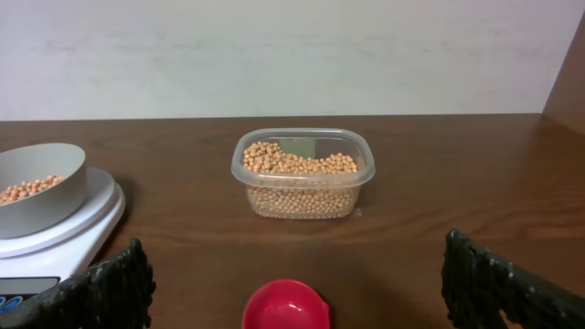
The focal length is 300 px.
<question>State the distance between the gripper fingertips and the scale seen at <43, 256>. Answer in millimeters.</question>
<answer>302</answer>
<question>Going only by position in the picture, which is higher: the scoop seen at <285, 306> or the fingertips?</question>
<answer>The fingertips.</answer>
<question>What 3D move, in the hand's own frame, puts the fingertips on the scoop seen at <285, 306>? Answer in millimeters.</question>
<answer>4 left, then 130 down, then 94 forward</answer>
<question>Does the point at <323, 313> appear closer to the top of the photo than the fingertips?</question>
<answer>No.</answer>
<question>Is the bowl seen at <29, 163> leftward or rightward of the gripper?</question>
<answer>left</answer>
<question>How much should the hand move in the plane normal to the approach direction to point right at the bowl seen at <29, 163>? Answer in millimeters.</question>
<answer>297 left, then 67 down</answer>
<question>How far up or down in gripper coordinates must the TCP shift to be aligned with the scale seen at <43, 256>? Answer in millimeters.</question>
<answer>125 down</answer>
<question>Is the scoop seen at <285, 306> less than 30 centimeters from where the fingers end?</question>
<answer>Yes.</answer>
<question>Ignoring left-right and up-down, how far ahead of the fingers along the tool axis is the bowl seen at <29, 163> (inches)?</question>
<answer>9.0</answer>
